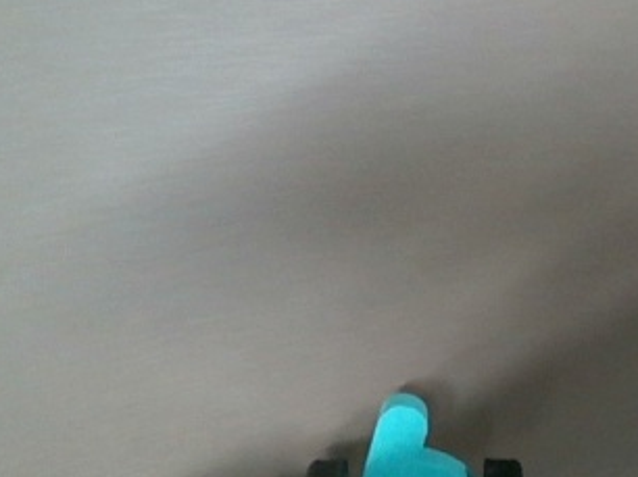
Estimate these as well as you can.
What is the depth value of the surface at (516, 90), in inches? Somewhere near 6.0 inches.
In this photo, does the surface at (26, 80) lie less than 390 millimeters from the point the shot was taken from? Yes
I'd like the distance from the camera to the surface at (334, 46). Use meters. Approximately 0.156 meters.
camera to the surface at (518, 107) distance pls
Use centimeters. Its depth is about 15.4 centimeters.
